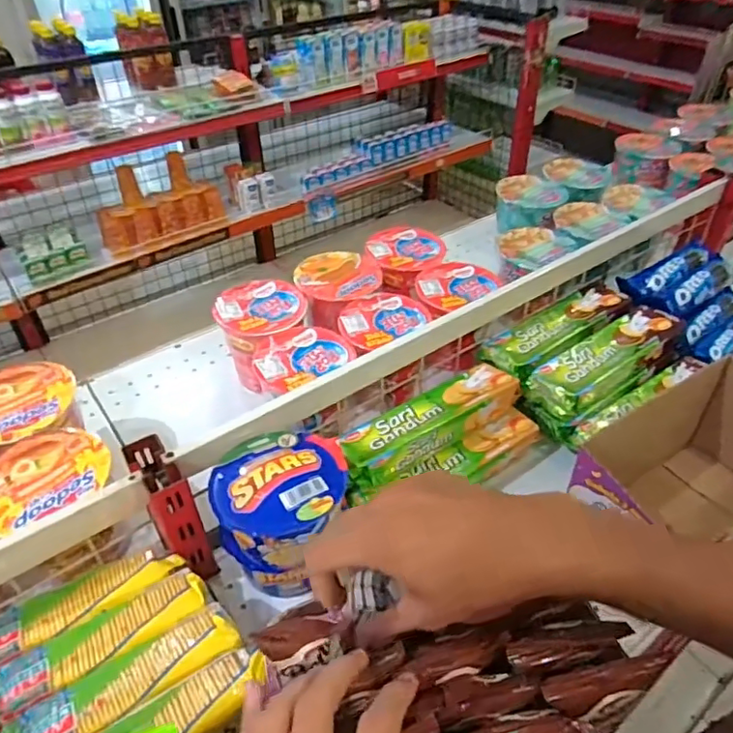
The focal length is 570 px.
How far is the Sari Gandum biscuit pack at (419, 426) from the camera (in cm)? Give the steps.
Endpoints: (350, 478), (517, 379)
Physical span ≈ 19.9 cm
Apparent span = √((517 − 350)² + (478 − 379)²) = 194 px
Distance from the camera = focal length × physical span ÷ apparent span = 570 × 19.9 ÷ 194 = 58.5 cm
